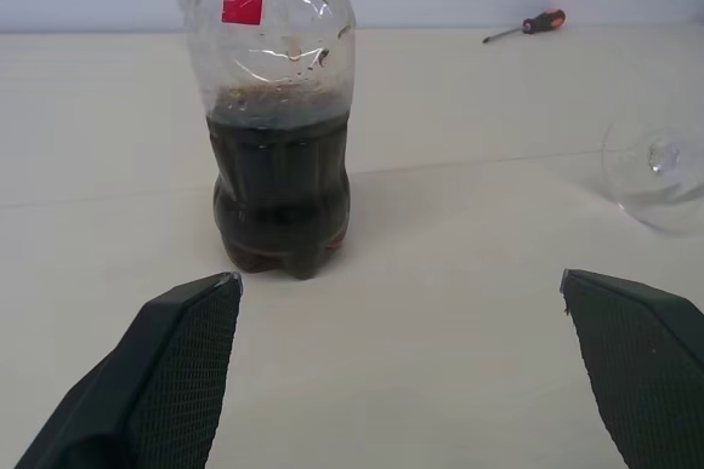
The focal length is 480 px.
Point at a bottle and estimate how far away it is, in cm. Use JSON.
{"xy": [270, 16], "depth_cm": 17.7}
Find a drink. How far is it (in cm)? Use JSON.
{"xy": [283, 184], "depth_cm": 19.4}
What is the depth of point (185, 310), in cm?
7.5
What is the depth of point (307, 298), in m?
0.20
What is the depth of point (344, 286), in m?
0.21
